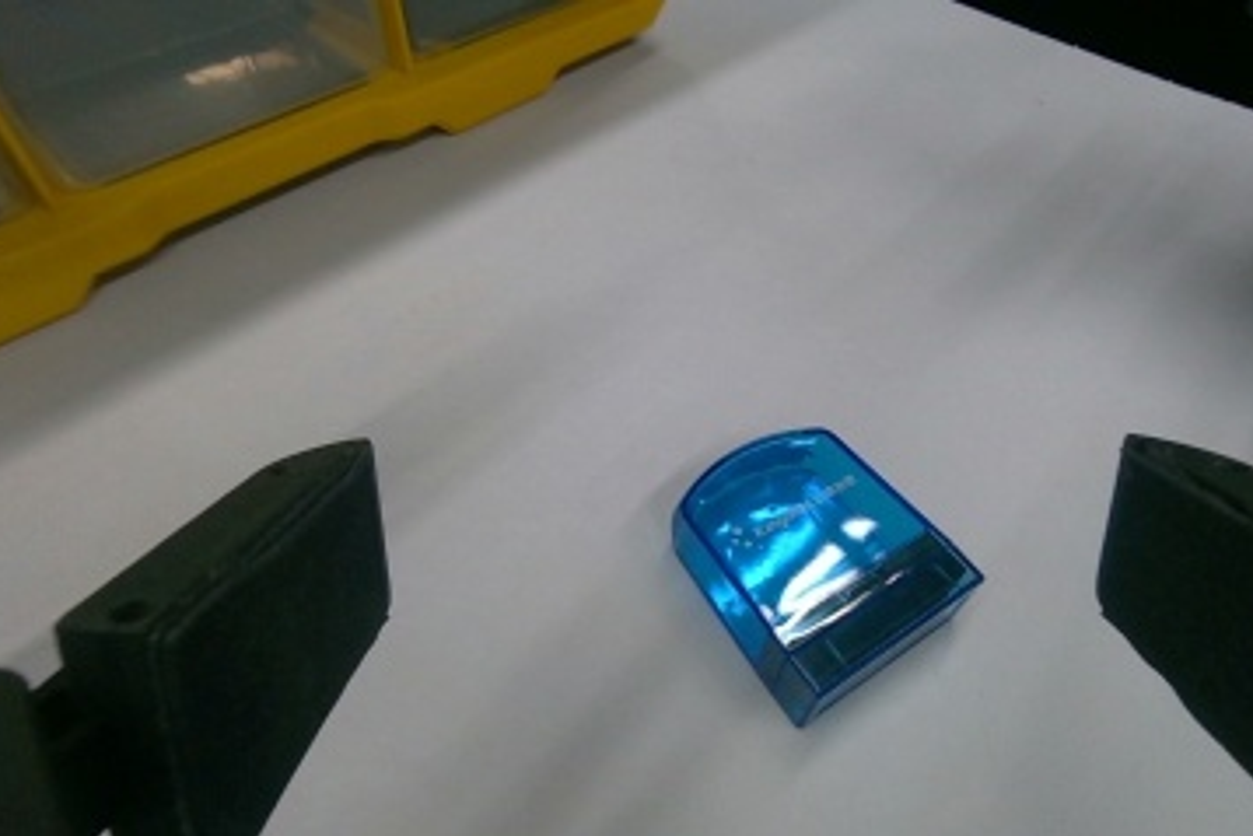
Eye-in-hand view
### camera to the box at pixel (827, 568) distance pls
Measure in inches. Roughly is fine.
Looks like 7 in.

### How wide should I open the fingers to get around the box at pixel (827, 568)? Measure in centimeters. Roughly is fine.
Approximately 5 cm.

